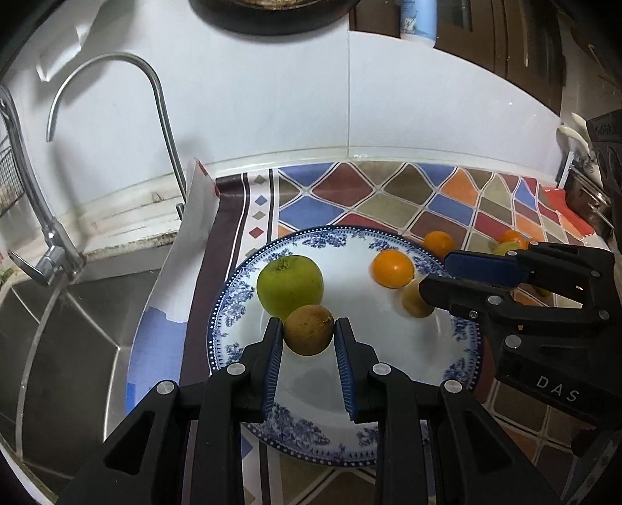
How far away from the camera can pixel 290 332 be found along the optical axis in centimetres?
11.6

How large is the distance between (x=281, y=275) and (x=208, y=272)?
115 millimetres

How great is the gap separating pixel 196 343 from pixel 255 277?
0.080 meters

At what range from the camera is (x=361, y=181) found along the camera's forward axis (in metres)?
0.336

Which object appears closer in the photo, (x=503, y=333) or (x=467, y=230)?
(x=503, y=333)

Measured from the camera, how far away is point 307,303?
164 mm

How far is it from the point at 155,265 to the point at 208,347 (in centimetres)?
18.7

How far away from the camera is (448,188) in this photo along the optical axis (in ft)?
1.137

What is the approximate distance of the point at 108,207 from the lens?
0.303 m

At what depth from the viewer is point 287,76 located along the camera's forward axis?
0.244 meters

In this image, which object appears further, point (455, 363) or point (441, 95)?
point (441, 95)

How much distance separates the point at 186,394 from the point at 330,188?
31.9cm

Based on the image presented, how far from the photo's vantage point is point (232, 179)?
308mm

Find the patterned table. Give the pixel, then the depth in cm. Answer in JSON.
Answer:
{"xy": [350, 201], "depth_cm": 32.3}

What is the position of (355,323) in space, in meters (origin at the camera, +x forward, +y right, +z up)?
(0.180, 0.037, -0.047)

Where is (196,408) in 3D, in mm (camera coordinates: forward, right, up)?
(64, -38, -49)

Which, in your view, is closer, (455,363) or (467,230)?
(455,363)

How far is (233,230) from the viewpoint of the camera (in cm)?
28.3
